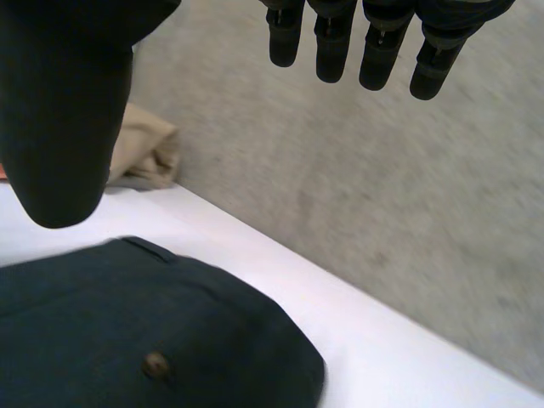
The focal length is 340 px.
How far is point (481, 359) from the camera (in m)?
0.561
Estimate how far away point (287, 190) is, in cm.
71.0
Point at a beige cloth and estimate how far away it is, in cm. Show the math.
Location: (146, 152)
Endpoints: (140, 183), (155, 115)
Size in the image = √((155 − 140)² + (183 − 115)²) = 70 px
True size ≈ 14.6 cm
Depth = focal length × true size ÷ size in the image = 340 × 14.6 ÷ 70 = 70.9 cm
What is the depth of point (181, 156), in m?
0.834
